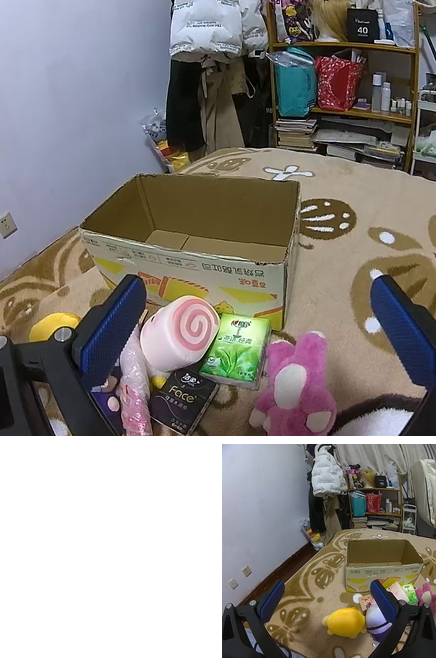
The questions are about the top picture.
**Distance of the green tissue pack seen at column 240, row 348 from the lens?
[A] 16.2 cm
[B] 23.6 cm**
B

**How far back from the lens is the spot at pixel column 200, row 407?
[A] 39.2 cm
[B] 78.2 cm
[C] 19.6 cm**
C

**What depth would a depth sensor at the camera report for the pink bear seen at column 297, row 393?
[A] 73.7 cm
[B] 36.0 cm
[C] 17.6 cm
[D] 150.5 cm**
C

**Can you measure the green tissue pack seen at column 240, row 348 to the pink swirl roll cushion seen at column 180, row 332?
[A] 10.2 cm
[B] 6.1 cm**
B

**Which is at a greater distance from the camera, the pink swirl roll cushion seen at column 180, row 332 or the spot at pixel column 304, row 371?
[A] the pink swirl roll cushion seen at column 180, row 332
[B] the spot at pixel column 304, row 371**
A

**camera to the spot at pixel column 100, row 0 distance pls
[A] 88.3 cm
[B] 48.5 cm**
A

